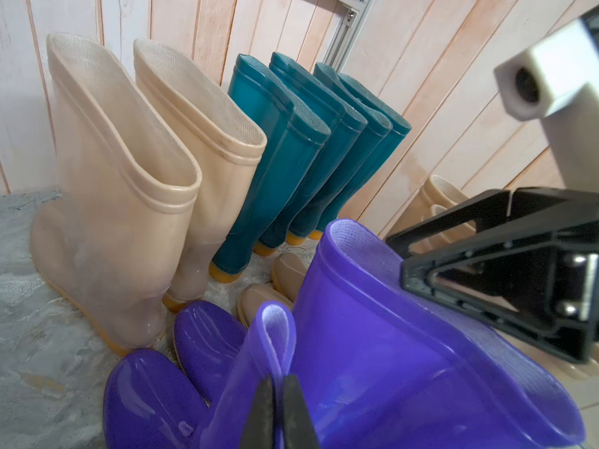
Leaving out the nearer of the purple rain boot at (x=208, y=333) and the beige boot at (x=108, y=236) to the camera, is the beige boot at (x=108, y=236) the one left? Answer: no
Between the claim that the beige boot at (x=108, y=236) is further left than the dark teal rain boot at (x=297, y=132) and the claim that the dark teal rain boot at (x=297, y=132) is further left than the beige boot at (x=108, y=236), which is mistaken, the second claim or the first claim? Answer: the second claim
Hooking the purple rain boot at (x=208, y=333) and towing it leftward across the picture would take it which way, away from the centre or toward the centre? Answer: away from the centre
From the viewpoint of someone standing in front of the camera but facing away from the lens, on which side, left or right, does the beige boot at (x=108, y=236) sit relative to the dark teal rain boot at (x=297, y=132)? Answer: left
Which wording, closer to or farther from, turns 'the purple rain boot at (x=208, y=333) is ___ the lens than the beige boot at (x=108, y=236)' into an incorrect statement? Answer: closer to
